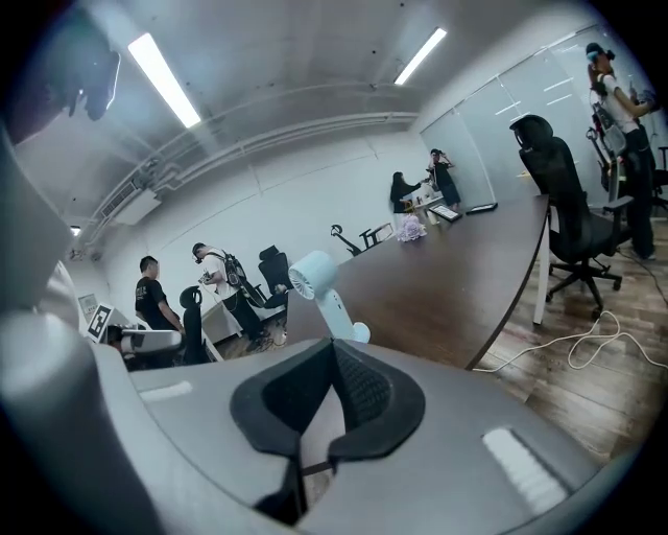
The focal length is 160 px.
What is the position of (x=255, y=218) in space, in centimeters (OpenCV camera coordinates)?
(-135.5, -71.9, 247.3)

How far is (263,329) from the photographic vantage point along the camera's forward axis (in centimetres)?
216.7

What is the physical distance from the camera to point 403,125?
304.3cm

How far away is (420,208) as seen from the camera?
283.4 centimetres

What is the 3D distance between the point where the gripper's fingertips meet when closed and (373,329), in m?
0.205

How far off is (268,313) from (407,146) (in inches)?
183.00

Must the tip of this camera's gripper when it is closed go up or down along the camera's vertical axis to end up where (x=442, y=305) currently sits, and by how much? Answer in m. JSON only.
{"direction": "down", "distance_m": 0.027}

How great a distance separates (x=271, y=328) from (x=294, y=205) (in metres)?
2.064

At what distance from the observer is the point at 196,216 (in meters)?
2.205

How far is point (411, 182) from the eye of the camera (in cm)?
307.4

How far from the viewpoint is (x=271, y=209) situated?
2.527 m

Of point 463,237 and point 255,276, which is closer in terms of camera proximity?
point 463,237

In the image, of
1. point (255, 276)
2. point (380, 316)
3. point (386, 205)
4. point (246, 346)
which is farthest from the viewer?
point (386, 205)

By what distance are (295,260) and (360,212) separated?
1479 millimetres

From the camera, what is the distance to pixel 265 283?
2.560 metres

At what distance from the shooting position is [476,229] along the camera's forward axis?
1.525ft

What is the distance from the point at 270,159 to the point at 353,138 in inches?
68.13

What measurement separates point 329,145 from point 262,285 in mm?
2911

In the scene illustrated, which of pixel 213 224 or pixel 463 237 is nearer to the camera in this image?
pixel 463 237

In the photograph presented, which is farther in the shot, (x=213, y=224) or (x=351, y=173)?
(x=351, y=173)

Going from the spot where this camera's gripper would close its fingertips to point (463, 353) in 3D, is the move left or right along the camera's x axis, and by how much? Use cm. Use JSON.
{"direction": "right", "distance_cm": 16.5}

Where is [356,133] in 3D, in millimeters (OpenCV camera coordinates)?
(458, -2720, 2801)

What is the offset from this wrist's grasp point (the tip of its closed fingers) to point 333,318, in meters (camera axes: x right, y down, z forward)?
(0.005, 0.031, 0.119)

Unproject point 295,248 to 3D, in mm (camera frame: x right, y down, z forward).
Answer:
(-668, -223, 2651)

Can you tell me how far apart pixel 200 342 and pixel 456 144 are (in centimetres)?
490.7

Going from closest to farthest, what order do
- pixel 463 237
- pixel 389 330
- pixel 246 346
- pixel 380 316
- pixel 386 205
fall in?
pixel 389 330 → pixel 380 316 → pixel 463 237 → pixel 246 346 → pixel 386 205

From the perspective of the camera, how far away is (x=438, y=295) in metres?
0.276
